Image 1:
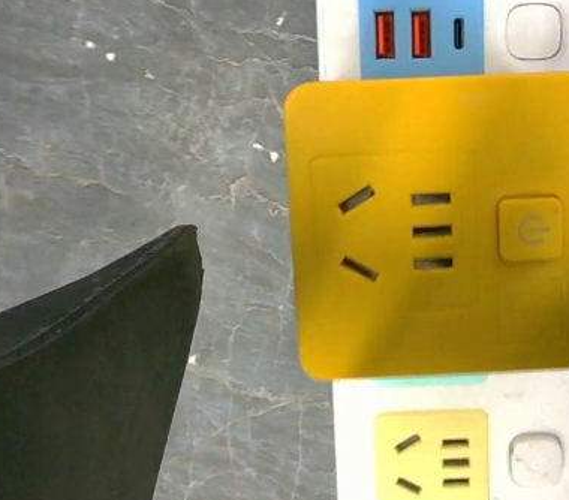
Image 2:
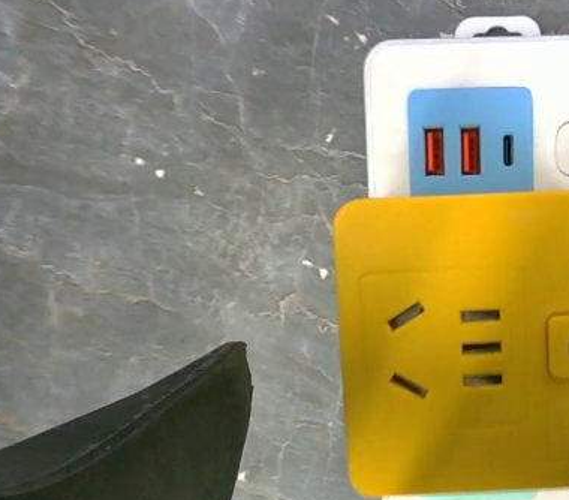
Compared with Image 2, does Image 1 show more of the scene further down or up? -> Down.
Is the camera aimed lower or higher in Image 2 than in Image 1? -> Higher.
